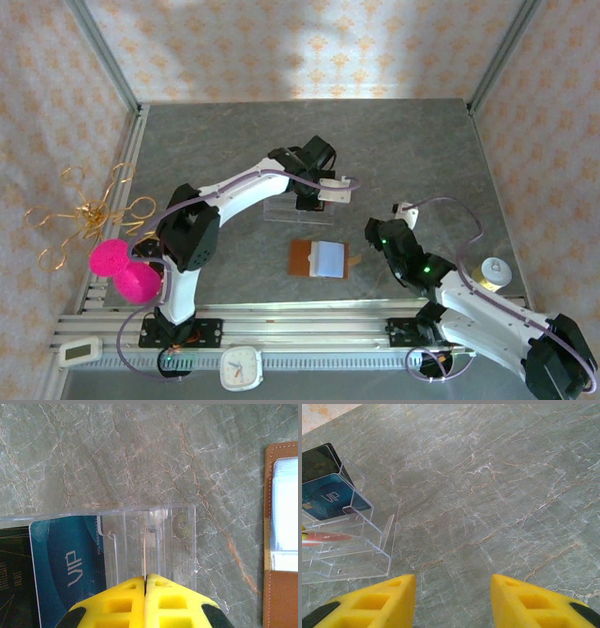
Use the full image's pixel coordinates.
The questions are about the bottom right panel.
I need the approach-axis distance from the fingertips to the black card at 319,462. I'd say 0.127 metres.
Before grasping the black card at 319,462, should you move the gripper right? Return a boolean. false
